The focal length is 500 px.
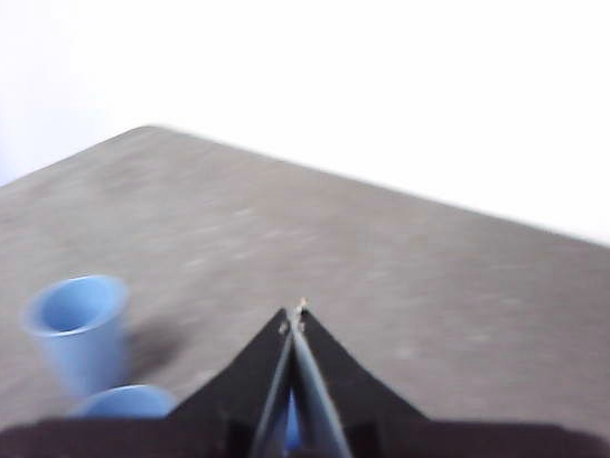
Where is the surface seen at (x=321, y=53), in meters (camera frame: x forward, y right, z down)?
(0.800, 0.027, -0.279)

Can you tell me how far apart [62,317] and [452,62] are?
0.582 meters

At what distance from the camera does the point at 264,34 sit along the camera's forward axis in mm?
836

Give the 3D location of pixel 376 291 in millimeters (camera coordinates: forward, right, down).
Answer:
(645, 91, 80)

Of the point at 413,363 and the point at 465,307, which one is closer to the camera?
the point at 413,363

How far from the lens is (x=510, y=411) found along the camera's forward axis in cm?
50.0

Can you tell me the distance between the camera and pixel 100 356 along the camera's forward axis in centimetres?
47.8

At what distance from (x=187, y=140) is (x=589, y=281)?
2.491 feet

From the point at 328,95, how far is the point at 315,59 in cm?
6.1

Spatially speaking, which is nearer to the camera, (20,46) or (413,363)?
(413,363)

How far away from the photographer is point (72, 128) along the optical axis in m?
1.142

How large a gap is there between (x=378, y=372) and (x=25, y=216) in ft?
1.999

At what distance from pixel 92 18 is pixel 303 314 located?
1.057 metres

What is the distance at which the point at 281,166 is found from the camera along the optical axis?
937mm

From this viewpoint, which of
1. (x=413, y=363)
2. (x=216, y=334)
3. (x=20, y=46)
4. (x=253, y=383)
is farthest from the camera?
(x=20, y=46)

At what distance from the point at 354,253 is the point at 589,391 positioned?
31.7 centimetres

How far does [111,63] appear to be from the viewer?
3.414 feet

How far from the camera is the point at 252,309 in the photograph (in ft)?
2.033

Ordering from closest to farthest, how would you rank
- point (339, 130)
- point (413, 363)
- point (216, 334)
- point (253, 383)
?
point (253, 383)
point (413, 363)
point (216, 334)
point (339, 130)

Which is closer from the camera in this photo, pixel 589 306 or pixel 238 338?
pixel 238 338

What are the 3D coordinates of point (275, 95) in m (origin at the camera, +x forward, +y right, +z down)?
(0.888, -0.051, -0.236)

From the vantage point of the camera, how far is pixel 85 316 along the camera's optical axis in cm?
49.4

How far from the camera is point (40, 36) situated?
105.8cm
